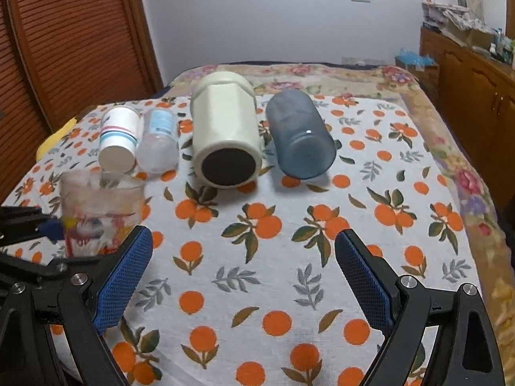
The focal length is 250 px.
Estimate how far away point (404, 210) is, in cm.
21.0
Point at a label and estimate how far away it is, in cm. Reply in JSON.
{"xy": [163, 120], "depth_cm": 30.4}
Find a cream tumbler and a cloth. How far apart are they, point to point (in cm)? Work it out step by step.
Cream tumbler: pixel (227, 144), depth ~ 22.4 cm
Cloth: pixel (244, 316), depth ~ 15.9 cm
Offset across the image ~ 13.4 cm
Depth offset = 22.4 - 15.9 = 6.5 cm
Distance = sqrt(offset across the image**2 + depth offset**2) = sqrt(13.4**2 + 6.5**2) = 14.9 cm
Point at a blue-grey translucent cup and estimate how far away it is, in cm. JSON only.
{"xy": [304, 146], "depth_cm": 23.3}
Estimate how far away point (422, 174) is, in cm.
24.1
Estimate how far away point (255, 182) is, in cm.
27.1
